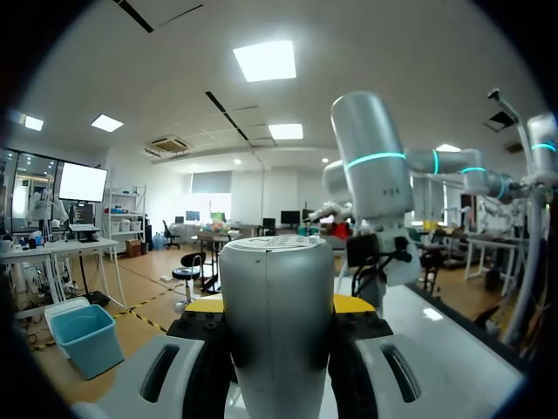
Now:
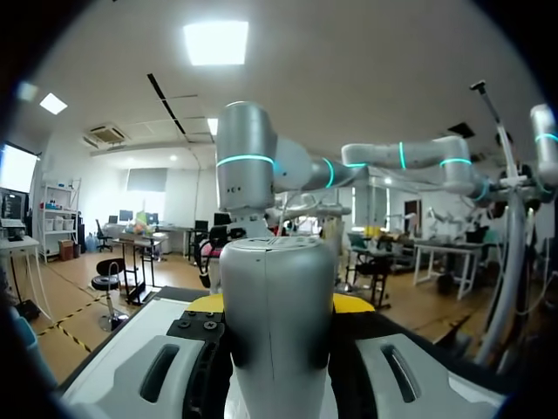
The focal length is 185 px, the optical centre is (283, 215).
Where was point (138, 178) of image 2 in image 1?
[202, 181]
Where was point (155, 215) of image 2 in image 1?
[222, 214]
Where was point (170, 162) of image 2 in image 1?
[234, 166]
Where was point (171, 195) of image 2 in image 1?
[237, 196]
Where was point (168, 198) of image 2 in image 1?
[234, 198]
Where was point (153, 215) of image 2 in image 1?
[219, 214]
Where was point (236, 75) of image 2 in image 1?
[291, 87]
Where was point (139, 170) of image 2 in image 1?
[202, 174]
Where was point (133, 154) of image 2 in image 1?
[197, 160]
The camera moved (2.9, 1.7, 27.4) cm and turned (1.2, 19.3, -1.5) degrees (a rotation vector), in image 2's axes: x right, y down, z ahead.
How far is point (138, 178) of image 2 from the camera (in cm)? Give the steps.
In image 1: (202, 181)
Lens distortion: too large to triangulate
Estimated depth: about 385.2 cm
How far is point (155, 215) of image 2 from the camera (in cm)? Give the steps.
In image 1: (222, 214)
Lens distortion: too large to triangulate
Estimated depth: about 398.5 cm
